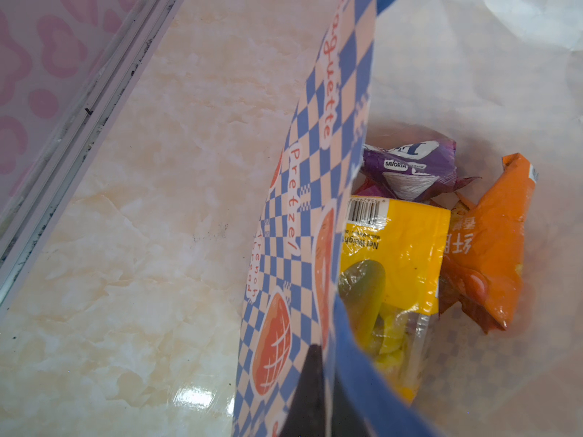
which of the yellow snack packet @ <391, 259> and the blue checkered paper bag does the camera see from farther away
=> The yellow snack packet is more distant.
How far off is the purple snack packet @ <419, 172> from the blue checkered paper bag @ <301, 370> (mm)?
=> ~176 mm
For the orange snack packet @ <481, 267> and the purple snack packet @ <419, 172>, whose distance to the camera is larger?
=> That's the purple snack packet.
